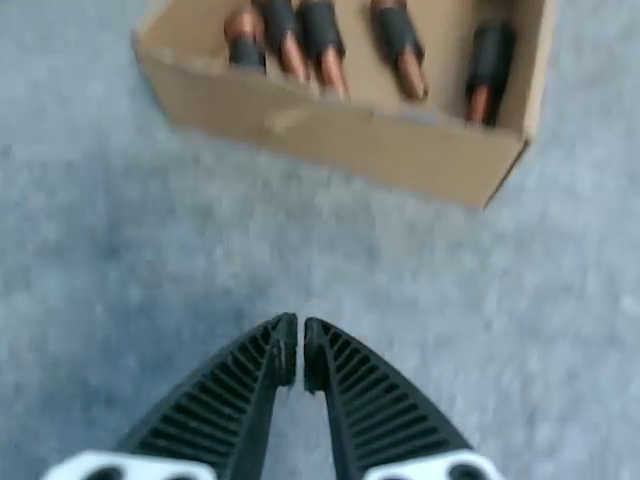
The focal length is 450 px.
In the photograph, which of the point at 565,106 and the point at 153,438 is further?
the point at 565,106

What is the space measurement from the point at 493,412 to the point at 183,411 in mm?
114

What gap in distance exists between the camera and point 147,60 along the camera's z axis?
18.1cm

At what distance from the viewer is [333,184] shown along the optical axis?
0.651 ft

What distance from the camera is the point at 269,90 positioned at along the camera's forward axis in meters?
0.171

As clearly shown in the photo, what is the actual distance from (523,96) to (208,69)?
11.9 cm

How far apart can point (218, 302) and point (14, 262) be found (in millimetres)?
82

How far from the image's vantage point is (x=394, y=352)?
16.7 centimetres

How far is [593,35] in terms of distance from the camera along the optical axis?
0.250 meters

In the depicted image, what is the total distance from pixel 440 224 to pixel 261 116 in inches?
3.46

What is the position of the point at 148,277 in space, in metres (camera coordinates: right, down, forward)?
(-0.071, 0.014, 0.176)

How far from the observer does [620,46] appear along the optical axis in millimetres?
247

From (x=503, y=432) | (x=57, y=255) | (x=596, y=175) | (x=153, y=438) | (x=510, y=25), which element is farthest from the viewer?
(x=510, y=25)

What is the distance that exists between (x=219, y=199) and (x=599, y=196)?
16.7 centimetres

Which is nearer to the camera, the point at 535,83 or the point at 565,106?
the point at 535,83

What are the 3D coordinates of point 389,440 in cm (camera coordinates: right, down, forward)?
(1.0, 3.6, 8.2)

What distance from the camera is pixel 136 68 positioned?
0.226 m

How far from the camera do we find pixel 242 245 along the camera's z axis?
18.4cm

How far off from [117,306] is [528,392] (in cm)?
15.4

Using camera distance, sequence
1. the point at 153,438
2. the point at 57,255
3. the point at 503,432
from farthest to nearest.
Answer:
the point at 57,255 > the point at 503,432 > the point at 153,438

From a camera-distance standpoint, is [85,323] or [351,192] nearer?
[85,323]

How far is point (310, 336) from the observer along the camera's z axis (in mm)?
115

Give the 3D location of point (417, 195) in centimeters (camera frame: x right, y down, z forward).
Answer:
(3.8, -2.0, 19.8)
